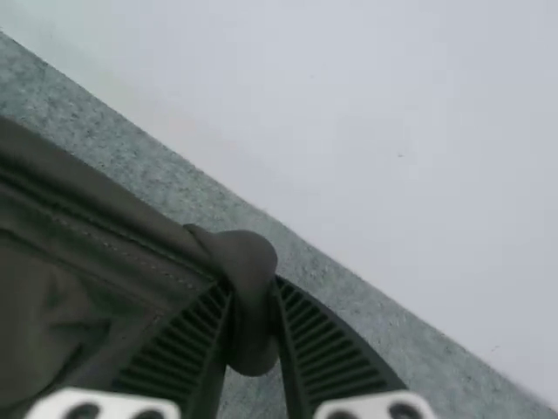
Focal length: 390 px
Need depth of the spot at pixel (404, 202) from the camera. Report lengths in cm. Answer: 27.7 centimeters.
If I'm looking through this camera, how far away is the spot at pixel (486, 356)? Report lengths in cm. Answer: 36.1 centimeters.
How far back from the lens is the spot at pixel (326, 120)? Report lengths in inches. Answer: 9.9 inches.
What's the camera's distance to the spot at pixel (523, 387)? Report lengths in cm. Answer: 36.8 centimeters.
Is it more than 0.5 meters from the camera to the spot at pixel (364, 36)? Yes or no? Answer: No.
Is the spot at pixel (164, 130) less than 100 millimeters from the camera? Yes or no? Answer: No.
